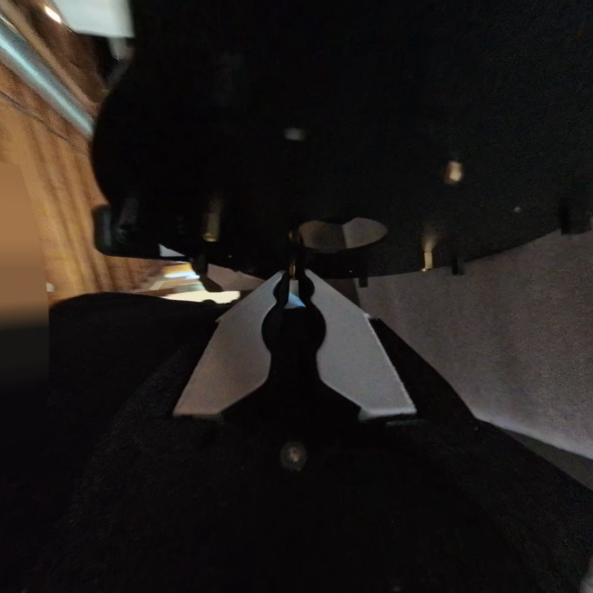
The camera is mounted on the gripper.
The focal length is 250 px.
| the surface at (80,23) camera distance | 3.71 m. |
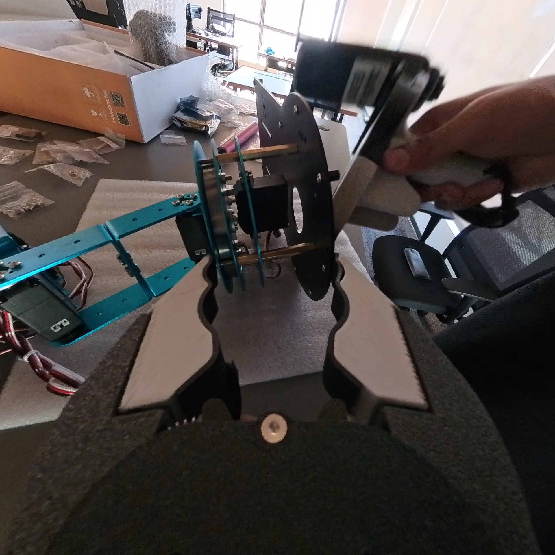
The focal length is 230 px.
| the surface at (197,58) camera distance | 0.49 m. |
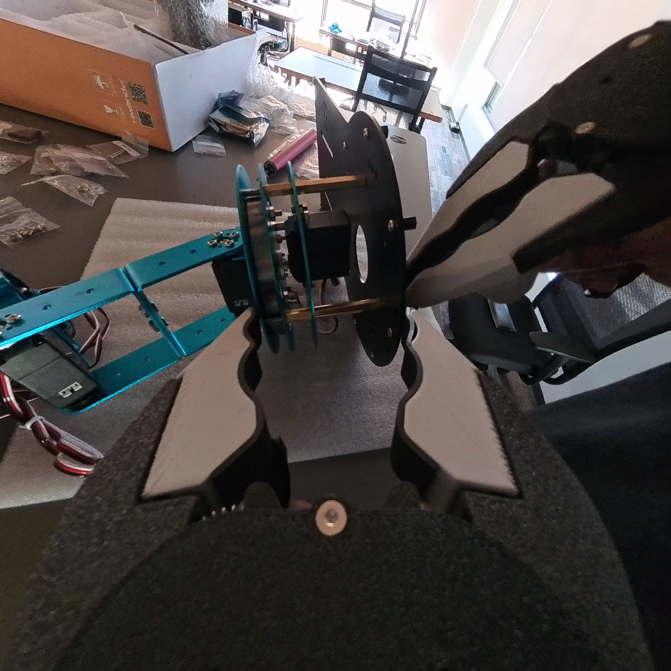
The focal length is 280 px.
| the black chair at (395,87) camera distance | 1.88 m. |
